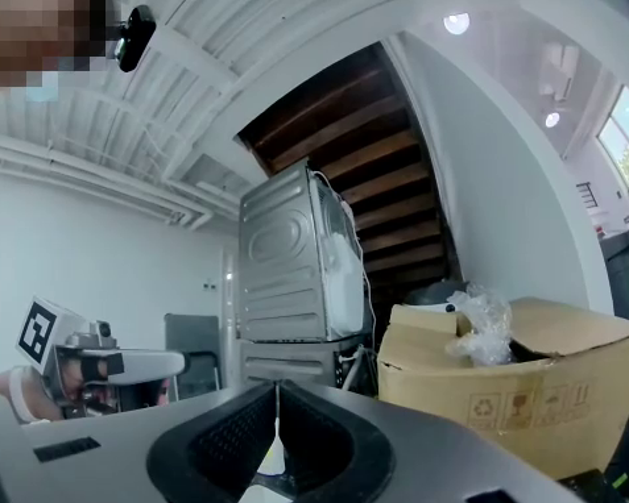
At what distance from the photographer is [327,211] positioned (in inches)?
37.73

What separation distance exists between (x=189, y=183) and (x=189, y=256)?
883mm

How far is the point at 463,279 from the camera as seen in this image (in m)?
1.90

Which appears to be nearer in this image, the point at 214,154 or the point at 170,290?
the point at 214,154

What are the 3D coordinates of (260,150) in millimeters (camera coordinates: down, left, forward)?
(-895, 449, 1640)

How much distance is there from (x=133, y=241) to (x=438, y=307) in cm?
274.6

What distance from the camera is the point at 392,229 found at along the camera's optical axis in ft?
6.58

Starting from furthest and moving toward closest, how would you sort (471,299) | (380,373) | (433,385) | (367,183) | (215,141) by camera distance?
(367,183)
(215,141)
(471,299)
(380,373)
(433,385)

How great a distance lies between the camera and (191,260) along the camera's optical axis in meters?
2.20

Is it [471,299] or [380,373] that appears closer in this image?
[380,373]

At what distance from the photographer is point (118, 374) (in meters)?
0.10

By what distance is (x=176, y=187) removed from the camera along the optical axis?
1810mm

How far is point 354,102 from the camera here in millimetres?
1345

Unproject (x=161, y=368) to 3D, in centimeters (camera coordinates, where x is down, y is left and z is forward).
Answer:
(10.3, 13.7, 12.9)

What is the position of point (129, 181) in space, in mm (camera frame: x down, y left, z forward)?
(-732, 1682, 1380)

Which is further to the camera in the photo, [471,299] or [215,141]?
[215,141]

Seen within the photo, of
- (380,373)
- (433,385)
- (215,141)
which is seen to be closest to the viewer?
(433,385)

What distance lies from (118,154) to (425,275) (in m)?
3.54

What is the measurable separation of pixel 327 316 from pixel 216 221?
253.5 centimetres

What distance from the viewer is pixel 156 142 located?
145.5 centimetres

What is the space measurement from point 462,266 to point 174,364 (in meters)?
2.44

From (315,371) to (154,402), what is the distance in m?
0.61

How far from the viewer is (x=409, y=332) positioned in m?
0.63
